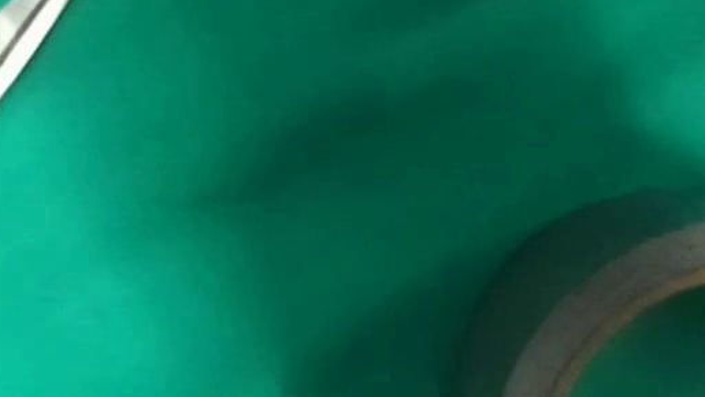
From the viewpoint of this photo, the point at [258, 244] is 20.4 cm away.
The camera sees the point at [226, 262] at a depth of 20.4 cm.
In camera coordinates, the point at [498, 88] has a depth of 19.9 cm.
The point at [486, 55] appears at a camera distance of 19.8 cm.
